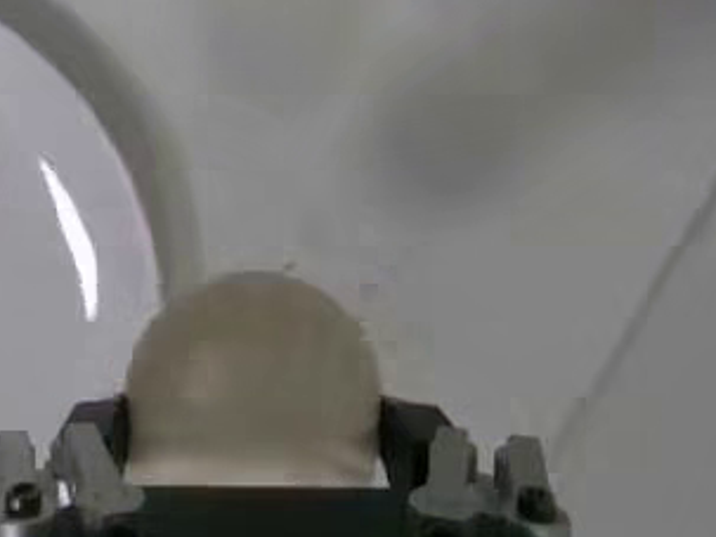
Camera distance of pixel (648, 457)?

about 53.5 cm

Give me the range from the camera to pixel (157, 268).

about 39.5 cm

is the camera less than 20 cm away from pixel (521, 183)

no

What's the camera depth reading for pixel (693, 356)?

about 52.8 cm

